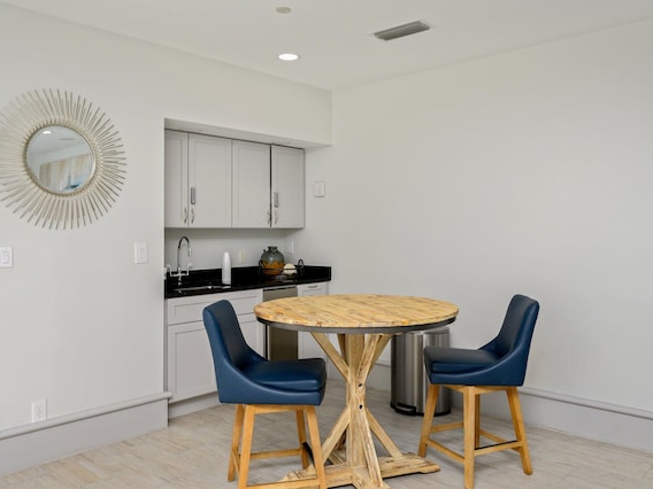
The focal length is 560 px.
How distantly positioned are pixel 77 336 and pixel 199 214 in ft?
4.56

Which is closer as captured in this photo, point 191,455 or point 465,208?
point 191,455

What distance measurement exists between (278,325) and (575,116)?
2.43 metres

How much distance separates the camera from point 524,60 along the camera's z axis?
3.86 metres

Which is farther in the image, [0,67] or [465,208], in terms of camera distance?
[465,208]

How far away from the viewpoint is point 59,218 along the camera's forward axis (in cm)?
322

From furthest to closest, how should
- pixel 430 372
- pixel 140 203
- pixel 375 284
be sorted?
pixel 375 284
pixel 140 203
pixel 430 372

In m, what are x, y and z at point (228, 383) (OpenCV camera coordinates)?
(-0.45, 0.64, 2.54)

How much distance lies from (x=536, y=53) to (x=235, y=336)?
275 centimetres

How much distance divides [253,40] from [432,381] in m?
2.41

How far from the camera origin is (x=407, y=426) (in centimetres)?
374

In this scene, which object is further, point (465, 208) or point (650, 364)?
point (465, 208)

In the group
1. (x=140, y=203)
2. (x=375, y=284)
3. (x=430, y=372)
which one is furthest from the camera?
(x=375, y=284)

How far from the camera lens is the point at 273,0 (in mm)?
2989

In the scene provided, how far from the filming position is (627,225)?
11.3 ft

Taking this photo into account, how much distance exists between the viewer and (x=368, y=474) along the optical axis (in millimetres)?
2829

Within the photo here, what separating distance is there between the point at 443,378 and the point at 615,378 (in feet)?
4.43

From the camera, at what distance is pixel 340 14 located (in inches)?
126

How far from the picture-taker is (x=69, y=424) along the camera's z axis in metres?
3.23

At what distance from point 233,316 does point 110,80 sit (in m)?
1.71

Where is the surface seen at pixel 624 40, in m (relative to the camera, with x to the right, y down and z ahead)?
(1.83, -1.25, 3.45)

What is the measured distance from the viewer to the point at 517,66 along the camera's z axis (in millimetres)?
3892

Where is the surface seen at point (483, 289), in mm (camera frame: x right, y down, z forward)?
(1146, 332, 4087)
